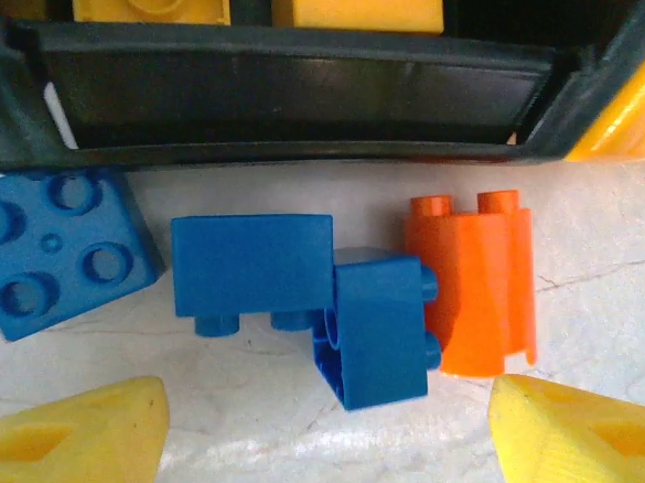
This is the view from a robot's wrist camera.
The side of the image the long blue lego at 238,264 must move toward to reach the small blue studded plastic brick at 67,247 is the left.
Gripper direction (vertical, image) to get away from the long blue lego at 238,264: down.
